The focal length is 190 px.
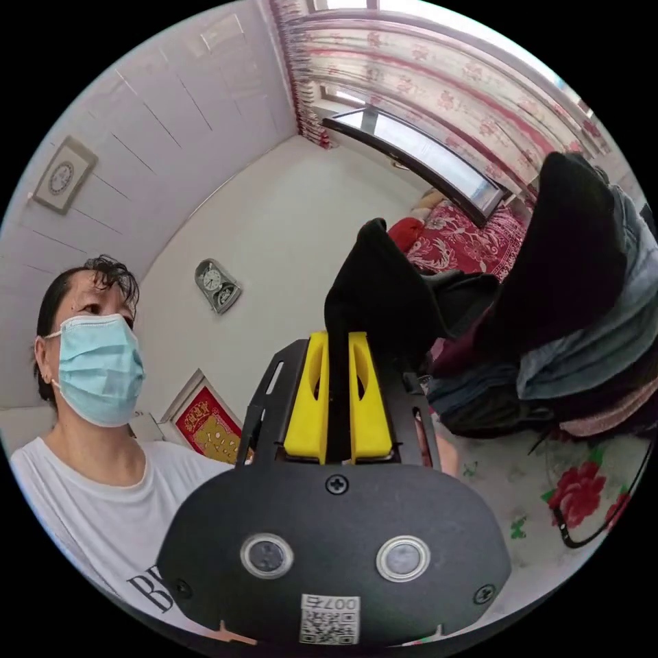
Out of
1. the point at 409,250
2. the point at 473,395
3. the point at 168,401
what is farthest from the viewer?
the point at 168,401

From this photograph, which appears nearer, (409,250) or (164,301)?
(409,250)

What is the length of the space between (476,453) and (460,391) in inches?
10.67

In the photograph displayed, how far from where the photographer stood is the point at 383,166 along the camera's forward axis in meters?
1.53

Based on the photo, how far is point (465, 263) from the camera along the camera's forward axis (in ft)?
3.07

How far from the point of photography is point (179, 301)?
1645mm

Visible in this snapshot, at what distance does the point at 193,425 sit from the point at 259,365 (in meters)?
1.15

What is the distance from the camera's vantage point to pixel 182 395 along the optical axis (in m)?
1.65

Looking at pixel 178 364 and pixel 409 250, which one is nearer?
pixel 409 250

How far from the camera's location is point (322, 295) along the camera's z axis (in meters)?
1.47

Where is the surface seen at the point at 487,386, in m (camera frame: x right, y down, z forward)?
(0.421, 0.133, 0.398)

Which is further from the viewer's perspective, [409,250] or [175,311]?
[175,311]

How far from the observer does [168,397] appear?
63.76 inches

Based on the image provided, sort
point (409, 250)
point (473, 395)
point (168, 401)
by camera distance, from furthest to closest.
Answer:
1. point (168, 401)
2. point (409, 250)
3. point (473, 395)

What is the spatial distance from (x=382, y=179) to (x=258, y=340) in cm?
198.3

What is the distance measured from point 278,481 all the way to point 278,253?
1764mm

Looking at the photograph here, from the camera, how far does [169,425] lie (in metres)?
1.68

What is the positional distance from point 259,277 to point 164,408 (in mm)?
1843

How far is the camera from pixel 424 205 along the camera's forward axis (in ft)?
4.07

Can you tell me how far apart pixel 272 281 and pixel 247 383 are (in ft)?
2.97

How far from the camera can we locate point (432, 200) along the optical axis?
3.964ft

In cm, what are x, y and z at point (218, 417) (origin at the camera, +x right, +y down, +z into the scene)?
(-110.3, 80.8, 162.7)

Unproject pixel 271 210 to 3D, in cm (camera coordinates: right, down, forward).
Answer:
(-56.7, -122.0, 159.5)
